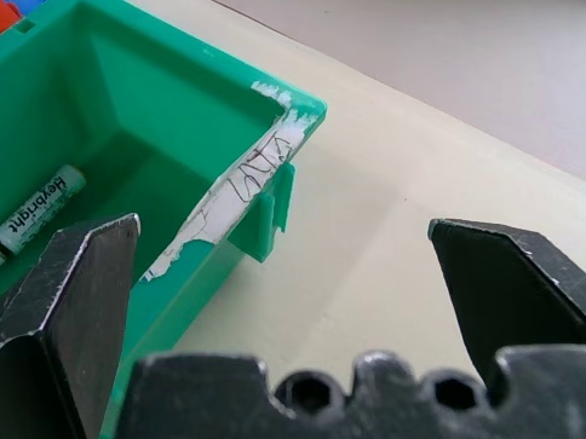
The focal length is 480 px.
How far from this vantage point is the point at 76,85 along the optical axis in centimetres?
20.8

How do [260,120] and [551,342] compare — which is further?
[260,120]

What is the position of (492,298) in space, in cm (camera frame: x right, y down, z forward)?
(3.3, 1.3, 8.3)

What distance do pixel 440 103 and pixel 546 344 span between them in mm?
223

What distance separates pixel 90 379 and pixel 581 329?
6.7cm

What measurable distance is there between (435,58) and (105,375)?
0.272 meters

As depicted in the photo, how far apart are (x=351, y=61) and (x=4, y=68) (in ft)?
0.604

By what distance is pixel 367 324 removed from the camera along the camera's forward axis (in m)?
0.202

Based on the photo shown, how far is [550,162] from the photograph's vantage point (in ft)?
0.844

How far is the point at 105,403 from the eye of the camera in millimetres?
74

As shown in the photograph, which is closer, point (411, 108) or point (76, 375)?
point (76, 375)

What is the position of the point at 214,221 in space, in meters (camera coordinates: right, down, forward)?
(-0.025, 0.001, 0.153)

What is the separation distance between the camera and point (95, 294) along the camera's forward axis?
0.071 meters

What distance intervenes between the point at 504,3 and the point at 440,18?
0.050 meters

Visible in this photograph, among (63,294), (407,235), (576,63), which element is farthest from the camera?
(576,63)

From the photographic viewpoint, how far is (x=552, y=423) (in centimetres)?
4.9

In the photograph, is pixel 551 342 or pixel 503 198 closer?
pixel 551 342

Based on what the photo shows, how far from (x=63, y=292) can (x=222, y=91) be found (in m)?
0.135

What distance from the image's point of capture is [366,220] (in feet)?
0.746

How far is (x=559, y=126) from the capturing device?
10.68 inches

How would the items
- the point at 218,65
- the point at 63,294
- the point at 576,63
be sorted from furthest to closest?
the point at 576,63 → the point at 218,65 → the point at 63,294

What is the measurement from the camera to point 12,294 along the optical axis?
6.1 cm

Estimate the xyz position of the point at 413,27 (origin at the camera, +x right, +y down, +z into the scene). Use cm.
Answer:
(7.4, -12.0, 30.2)
